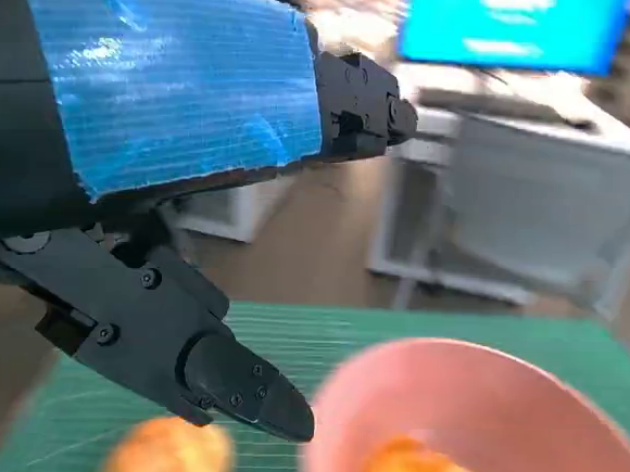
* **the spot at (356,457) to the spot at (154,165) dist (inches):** 10.8
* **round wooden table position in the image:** not in frame
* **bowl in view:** yes
